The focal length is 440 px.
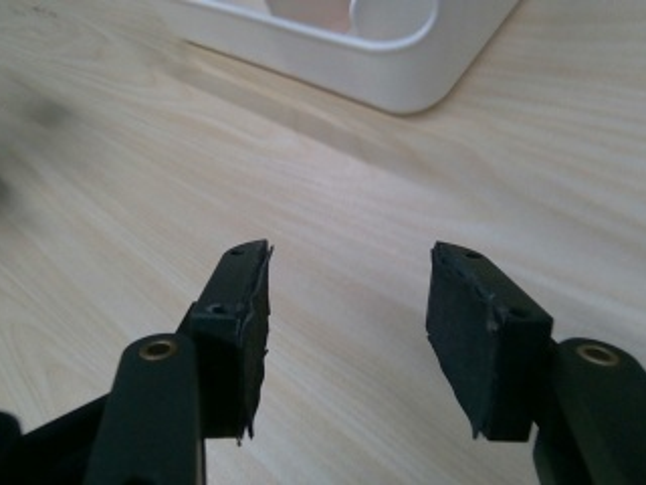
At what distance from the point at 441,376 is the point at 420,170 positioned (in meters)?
0.092

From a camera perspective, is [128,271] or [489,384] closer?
[489,384]

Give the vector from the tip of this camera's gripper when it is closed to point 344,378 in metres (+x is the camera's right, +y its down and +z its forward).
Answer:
(0.004, 0.046, 0.058)

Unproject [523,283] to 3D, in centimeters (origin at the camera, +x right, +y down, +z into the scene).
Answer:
(7.5, 1.6, 16.7)

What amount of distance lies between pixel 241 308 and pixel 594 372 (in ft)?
0.178

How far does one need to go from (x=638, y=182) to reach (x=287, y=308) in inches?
5.79

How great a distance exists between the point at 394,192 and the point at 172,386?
0.158 meters

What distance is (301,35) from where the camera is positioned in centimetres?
19.5

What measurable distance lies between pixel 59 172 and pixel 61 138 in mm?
33

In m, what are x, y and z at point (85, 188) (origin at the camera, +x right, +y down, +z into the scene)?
(-0.149, -0.034, 0.270)

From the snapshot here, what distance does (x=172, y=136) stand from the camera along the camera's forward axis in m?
0.267

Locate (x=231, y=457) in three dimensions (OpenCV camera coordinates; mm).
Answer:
(-36, 84, 169)

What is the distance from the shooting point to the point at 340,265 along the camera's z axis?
0.633 ft

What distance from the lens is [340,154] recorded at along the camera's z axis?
0.724ft

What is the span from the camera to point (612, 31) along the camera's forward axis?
0.207 m

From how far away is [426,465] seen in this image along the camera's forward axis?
0.490ft

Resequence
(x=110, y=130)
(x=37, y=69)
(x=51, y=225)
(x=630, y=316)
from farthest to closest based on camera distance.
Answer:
(x=37, y=69) > (x=110, y=130) > (x=51, y=225) > (x=630, y=316)

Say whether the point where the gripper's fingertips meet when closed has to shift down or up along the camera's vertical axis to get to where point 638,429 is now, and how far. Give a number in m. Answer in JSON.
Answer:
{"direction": "down", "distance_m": 0.016}

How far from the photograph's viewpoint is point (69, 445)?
6.0 cm

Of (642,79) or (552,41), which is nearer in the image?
(642,79)

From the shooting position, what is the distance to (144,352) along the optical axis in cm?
6.7

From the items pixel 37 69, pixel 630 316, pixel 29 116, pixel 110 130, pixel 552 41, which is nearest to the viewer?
pixel 630 316

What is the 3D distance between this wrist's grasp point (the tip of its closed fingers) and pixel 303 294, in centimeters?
8.2

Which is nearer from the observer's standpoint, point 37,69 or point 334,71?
point 334,71

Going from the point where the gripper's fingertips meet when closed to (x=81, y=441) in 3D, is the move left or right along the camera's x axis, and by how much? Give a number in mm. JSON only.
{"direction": "left", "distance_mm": 39}

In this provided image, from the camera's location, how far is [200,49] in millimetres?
299
